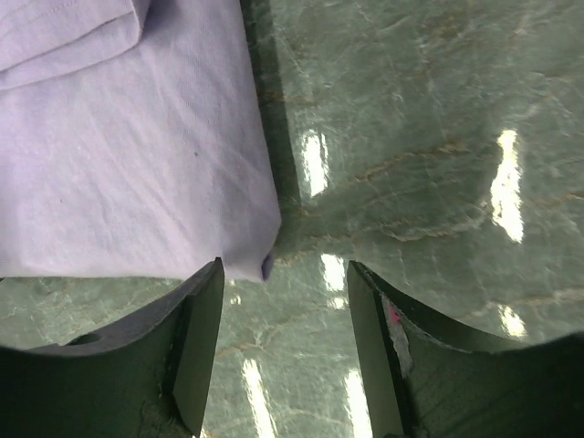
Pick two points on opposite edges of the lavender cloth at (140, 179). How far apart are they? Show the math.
Real size ~ 11.1 cm
Edges: (140, 41), (140, 275)
Size in pixels = 275 - 41 = 234 px
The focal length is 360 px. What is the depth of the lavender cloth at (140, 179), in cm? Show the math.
Depth = focal length * real size / size in pixels = 360 * 11.1 / 234 = 17.1 cm
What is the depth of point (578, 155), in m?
0.12
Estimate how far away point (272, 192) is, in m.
0.15
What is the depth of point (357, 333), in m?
0.13
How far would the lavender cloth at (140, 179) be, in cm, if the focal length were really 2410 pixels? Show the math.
Depth = focal length * real size / size in pixels = 2410 * 11.1 / 234 = 114.3 cm
